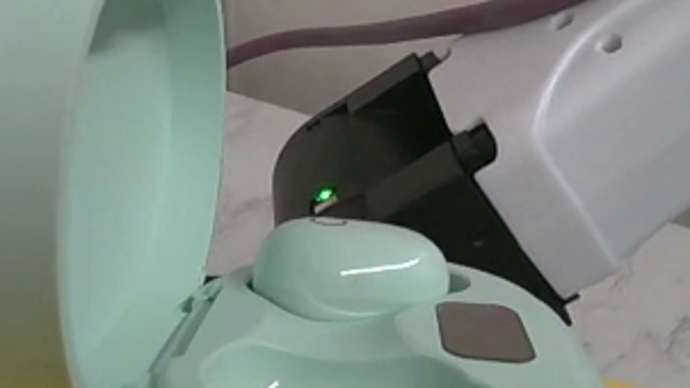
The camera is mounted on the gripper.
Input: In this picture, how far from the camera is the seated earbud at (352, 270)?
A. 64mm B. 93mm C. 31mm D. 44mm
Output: B
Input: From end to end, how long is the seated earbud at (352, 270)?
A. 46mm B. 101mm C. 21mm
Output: C
